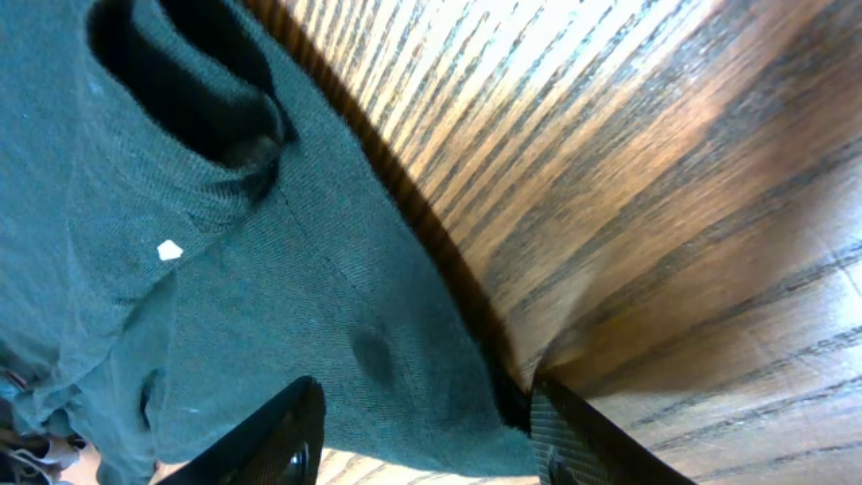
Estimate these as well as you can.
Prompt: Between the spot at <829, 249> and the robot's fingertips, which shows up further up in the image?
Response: In the image, the spot at <829, 249> appears further up.

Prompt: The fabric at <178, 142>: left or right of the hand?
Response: Left for the fabric at <178, 142>.

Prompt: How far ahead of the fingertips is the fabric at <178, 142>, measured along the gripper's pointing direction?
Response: 9 mm from the fingertips.

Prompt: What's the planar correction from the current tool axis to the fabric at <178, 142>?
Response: Move the gripper 46 mm to the left and 54 mm up.

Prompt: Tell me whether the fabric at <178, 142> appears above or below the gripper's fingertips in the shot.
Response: The fabric at <178, 142> appears above the gripper's fingertips in the shot.

